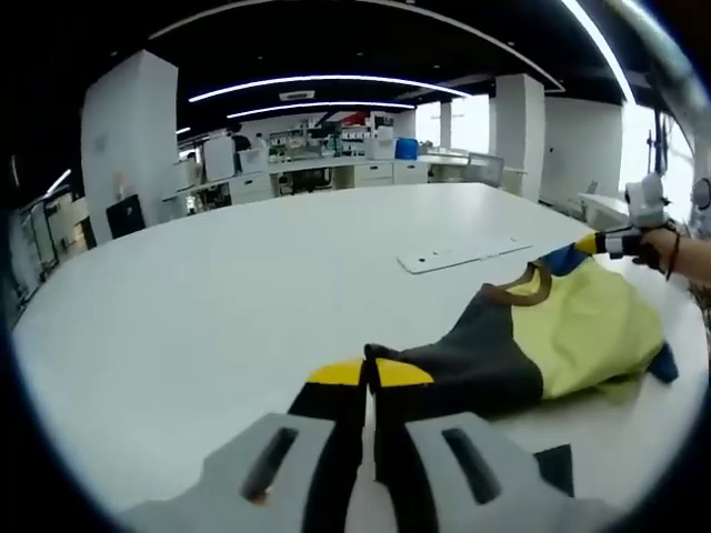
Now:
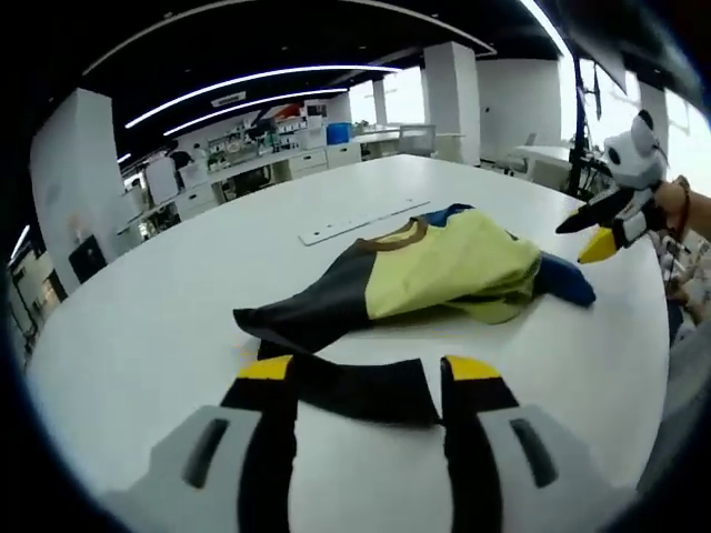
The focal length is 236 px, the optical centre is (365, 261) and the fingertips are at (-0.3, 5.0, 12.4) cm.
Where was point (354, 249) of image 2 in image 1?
[483, 296]
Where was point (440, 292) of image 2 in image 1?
[605, 369]
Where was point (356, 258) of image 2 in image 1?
[489, 309]
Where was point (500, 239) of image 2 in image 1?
[646, 306]
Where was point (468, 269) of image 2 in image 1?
[626, 344]
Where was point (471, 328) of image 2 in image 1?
[602, 409]
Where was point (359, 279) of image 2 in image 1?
[508, 340]
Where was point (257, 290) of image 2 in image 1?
[351, 315]
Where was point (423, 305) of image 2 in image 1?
[589, 384]
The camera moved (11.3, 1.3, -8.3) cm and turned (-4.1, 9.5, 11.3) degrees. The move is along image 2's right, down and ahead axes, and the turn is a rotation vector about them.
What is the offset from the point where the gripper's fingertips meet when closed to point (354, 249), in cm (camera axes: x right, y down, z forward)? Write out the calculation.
Match in image 1: (483, 296)
Lens distortion: too large to triangulate
Estimated depth: about 35.1 cm
Right of the camera = (x - centre x) * depth / focal length = (354 - 365) * 35.1 / 236 = -1.6 cm
Down from the camera = (y - centre y) * depth / focal length = (249 - 261) * 35.1 / 236 = -1.8 cm
Offset = (right, down, depth) - fingertips = (-1.6, -1.8, 35.1) - (-0.3, 5.0, 12.4) = (-1.3, -6.8, 22.7) cm
Would the fingertips close on that exact spot? no
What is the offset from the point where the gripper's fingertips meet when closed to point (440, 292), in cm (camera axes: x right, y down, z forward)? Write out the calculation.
Match in image 1: (605, 369)
Lens distortion: too large to triangulate
Estimated depth: about 21.2 cm
Right of the camera: about 7.0 cm
Down from the camera: about 2.9 cm
Offset = (right, down, depth) - fingertips = (7.0, 2.9, 21.2) - (-0.3, 5.0, 12.4) = (7.3, -2.1, 8.8) cm
Would the fingertips close on that exact spot? no
